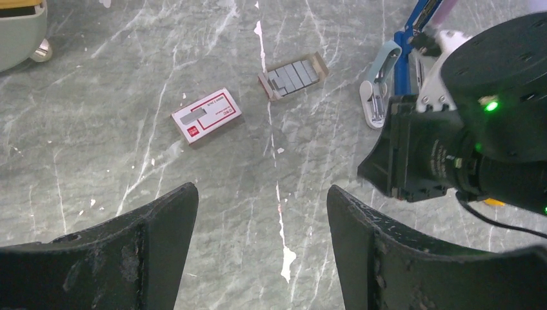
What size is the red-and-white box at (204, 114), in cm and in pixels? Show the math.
Real size ≈ 6.9 cm
Edge pixels: (179, 129), (233, 98)
Size in the image = √((233 − 179)² + (129 − 98)²) = 62 px
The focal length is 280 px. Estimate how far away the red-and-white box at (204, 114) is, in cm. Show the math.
Distance = focal length × real size / size in the image = 280 × 6.9 / 62 = 31.2 cm
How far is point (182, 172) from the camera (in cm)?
30.2
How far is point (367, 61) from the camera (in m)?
0.414
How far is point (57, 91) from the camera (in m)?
0.279
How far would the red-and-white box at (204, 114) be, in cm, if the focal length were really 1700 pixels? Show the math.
Distance = focal length × real size / size in the image = 1700 × 6.9 / 62 = 189.2 cm
